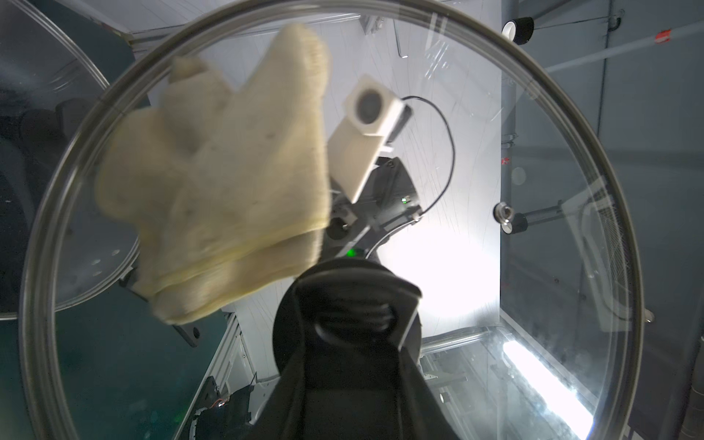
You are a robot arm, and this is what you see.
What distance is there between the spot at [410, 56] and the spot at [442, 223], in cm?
46.9 cm

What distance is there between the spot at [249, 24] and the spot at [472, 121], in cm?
76.8 cm

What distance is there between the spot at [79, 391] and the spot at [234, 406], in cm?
28.2 cm

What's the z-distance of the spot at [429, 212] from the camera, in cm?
78.2 cm

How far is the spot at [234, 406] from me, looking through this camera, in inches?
20.4 in

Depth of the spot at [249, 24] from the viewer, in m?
0.121 m

